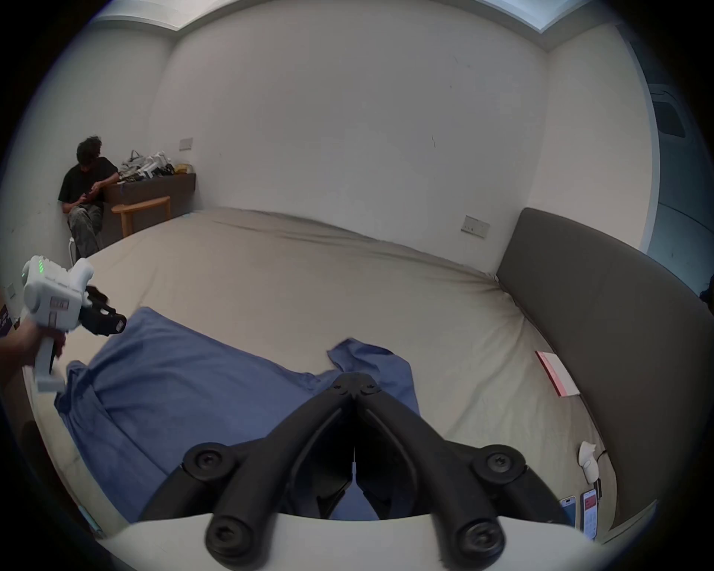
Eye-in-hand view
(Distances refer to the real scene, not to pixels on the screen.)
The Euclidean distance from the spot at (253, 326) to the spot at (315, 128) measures 112cm.
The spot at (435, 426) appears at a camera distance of 30cm.
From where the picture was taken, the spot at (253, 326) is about 42cm away.
